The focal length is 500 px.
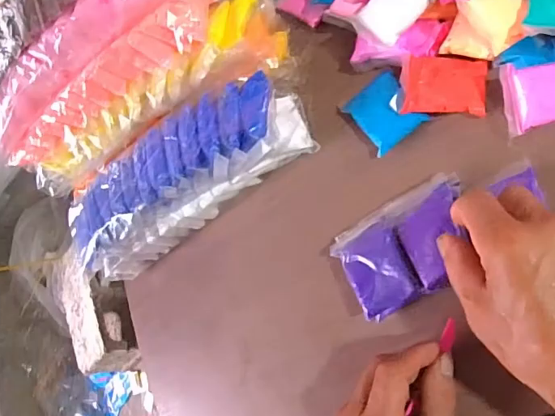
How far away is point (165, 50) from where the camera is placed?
384mm

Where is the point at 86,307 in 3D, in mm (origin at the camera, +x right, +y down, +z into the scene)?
(-594, 264, 1401)

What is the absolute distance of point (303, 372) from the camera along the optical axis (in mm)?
407

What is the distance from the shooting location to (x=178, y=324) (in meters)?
0.511

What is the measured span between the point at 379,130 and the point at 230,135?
0.397ft

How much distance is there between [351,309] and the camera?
0.390 meters

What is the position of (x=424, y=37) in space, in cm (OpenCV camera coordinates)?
(11.0, -14.3, 38.0)

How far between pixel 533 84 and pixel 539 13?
0.178 feet

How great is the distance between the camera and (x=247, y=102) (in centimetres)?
40.0

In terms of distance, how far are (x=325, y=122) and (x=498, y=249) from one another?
23.7 cm

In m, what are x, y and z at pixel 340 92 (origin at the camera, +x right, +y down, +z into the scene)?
(0.052, -0.103, 0.440)

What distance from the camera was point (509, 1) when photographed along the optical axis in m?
0.307

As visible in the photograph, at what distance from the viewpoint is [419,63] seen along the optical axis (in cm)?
37.7

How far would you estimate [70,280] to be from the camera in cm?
151.8

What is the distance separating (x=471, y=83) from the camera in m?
0.355
